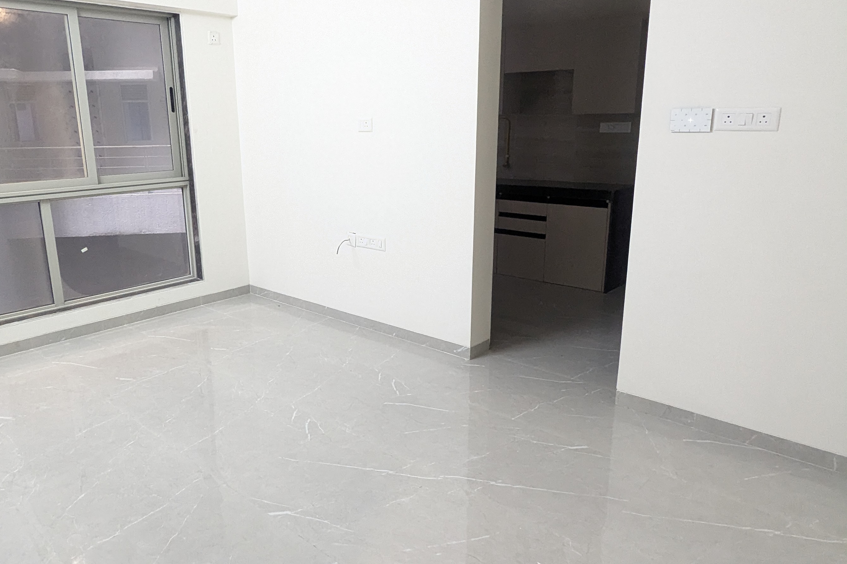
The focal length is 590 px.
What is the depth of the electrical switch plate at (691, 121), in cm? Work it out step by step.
Endpoints: (669, 120), (712, 119)
Actual size ≈ 17.4 cm
Size in the image = √((712 - 669)² + (120 - 119)²) = 43 px
Depth = focal length × actual size / size in the image = 590 × 17.4 / 43 = 238.7 cm
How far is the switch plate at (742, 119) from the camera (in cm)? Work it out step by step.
Endpoints: (713, 119), (779, 119)
Actual size ≈ 25.7 cm
Size in the image = 779 - 713 = 66 px
Depth = focal length × actual size / size in the image = 590 × 25.7 / 66 = 229.7 cm
